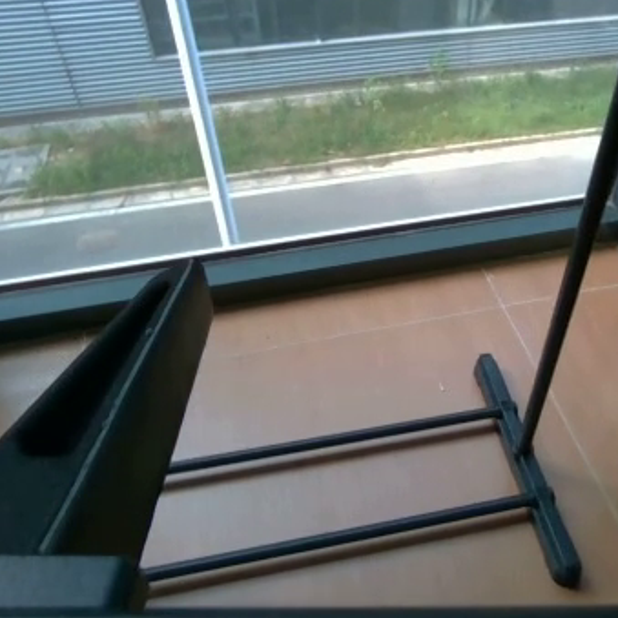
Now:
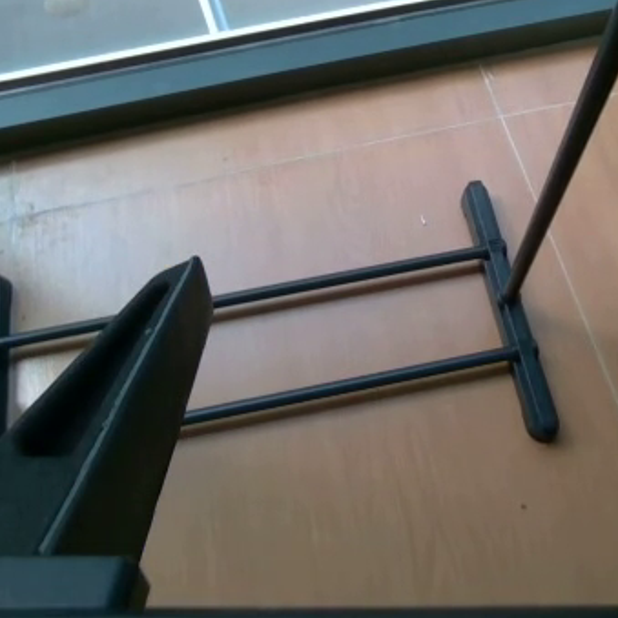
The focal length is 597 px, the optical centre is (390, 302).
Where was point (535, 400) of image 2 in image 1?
[556, 541]
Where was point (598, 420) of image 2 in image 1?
out of view
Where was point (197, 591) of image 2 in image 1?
out of view
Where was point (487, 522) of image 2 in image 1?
out of view
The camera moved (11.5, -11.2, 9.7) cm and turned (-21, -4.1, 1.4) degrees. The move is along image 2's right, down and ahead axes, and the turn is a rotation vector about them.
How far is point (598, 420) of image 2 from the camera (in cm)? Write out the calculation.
Match in image 1: out of view, so can't triangulate
Depth ≈ 80.1 cm
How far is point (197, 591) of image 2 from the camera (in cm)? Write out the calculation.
Match in image 1: out of view, so can't triangulate
Depth ≈ 72.6 cm
